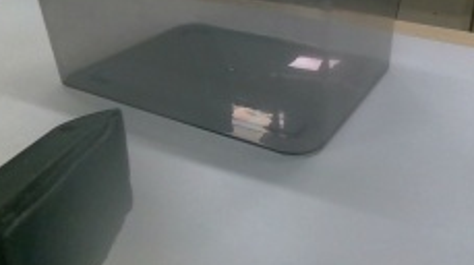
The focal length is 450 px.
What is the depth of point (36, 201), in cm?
6.0
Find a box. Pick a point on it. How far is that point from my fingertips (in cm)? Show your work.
Where the fingertips would meet: pixel (342, 126), depth ~ 11.2 cm
Box: pixel (222, 25), depth ~ 25.0 cm
Ahead = object depth - fingertip depth = 25.0 - 11.2 = 13.8 cm
Right of the fingertips ~ -5.6 cm
Down from the fingertips ~ -4.6 cm
Distance = sqrt(ahead**2 + right**2 + down**2) = sqrt(13.8**2 + (-5.6)**2 + (-4.6)**2) = 15.6 cm
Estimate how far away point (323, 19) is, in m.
0.23
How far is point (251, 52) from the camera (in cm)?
24.9
